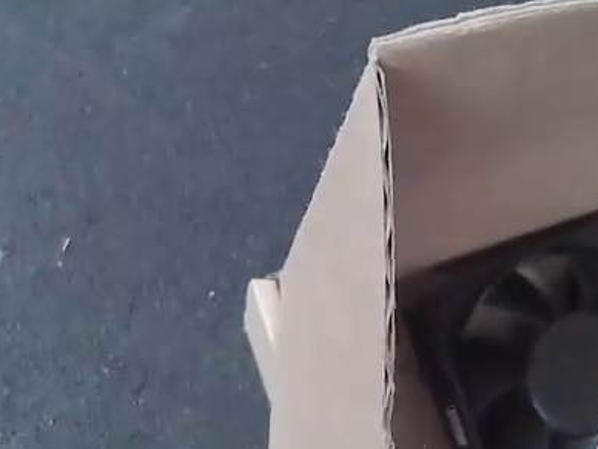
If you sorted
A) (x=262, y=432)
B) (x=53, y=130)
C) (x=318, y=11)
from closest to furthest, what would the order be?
(x=262, y=432), (x=53, y=130), (x=318, y=11)

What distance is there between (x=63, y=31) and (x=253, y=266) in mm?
123

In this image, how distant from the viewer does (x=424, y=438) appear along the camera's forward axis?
0.287 meters

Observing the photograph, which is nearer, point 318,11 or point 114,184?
point 114,184

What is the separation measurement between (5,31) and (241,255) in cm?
13.5

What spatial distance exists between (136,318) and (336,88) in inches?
4.60

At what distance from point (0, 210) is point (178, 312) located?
0.078 meters

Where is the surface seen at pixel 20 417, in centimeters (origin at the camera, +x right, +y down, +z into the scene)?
(-9.9, 6.8, 28.3)

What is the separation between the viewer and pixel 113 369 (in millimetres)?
291

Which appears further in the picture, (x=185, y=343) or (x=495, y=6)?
(x=495, y=6)

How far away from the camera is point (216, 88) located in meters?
0.324

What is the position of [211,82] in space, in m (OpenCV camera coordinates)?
(-0.034, -0.055, 0.324)

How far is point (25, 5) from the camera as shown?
0.327 metres

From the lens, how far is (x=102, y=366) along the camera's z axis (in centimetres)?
29.1

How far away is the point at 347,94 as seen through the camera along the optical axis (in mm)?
329

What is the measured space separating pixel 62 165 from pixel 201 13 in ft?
0.273

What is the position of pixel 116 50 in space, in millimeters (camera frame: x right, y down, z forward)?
(-72, -69, 324)

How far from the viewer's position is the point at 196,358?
296 mm

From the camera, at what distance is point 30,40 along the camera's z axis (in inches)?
12.69

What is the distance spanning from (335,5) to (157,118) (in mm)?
87

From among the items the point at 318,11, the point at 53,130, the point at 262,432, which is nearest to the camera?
the point at 262,432

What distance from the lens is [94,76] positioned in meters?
0.321

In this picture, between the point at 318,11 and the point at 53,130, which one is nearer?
the point at 53,130
